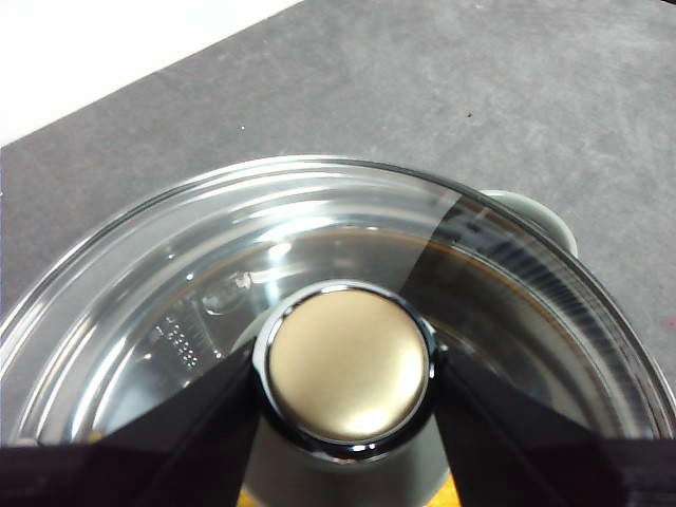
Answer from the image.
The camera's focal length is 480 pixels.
depth of point <519, 385>
No need to be exact. About 18 centimeters from the camera.
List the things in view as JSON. ["glass lid", "round knob with a gold-coloured top", "dark gripper fingers", "grey surface", "pale rounded object behind the lid"]
In three-dimensional space, how far apart are point <417, 316> and the lid at <318, 243>? No need to be exact. Looks like 9 centimeters.
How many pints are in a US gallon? 8 pints
Depth check: is point <119, 30> in front of the lid at <318, 243> from the camera's point of view? Return a boolean. false
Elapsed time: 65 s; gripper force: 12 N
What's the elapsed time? 65 seconds
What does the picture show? A clear glass lid with a shiny metal-rimmed, gold-topped knob sits on a grey surface, with dark gripper fingers at the bottom of the view.
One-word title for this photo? Lid
Please determine how far apart point <519, 385> and point <119, 30> are. No need to be exact. It comes to 49 centimeters.
